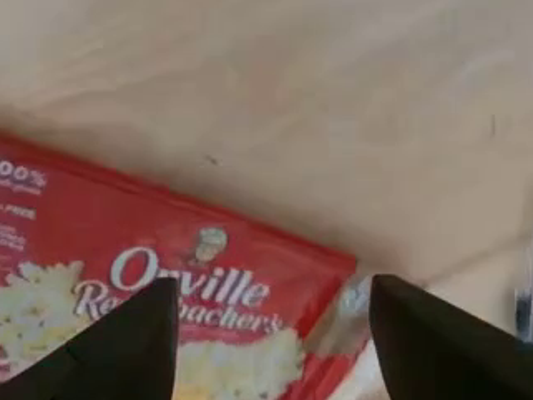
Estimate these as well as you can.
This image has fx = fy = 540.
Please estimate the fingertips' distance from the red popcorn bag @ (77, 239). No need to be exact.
About 0.08 m.

